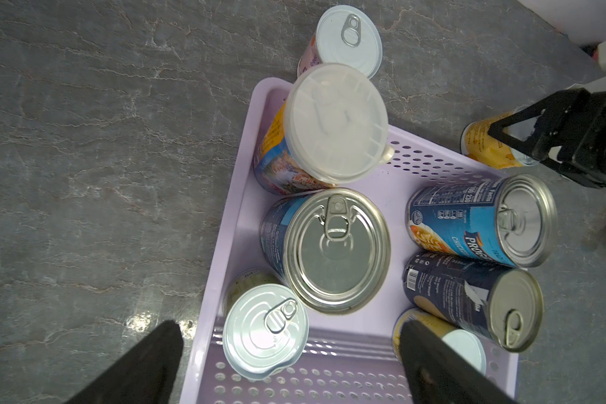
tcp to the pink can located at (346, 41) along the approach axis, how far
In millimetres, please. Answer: 215 millimetres forward.
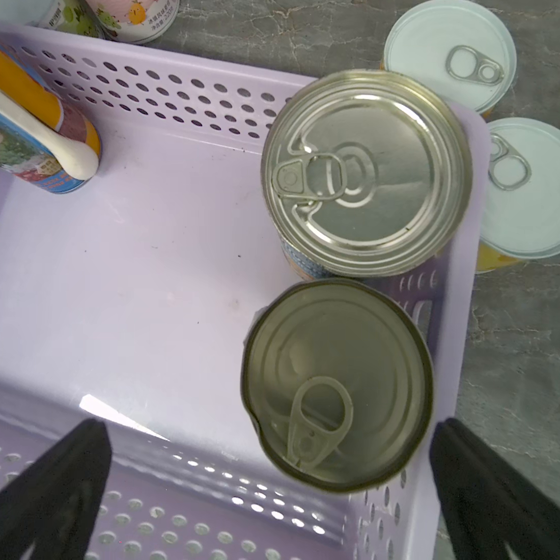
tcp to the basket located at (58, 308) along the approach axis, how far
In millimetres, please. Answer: 148 millimetres forward.
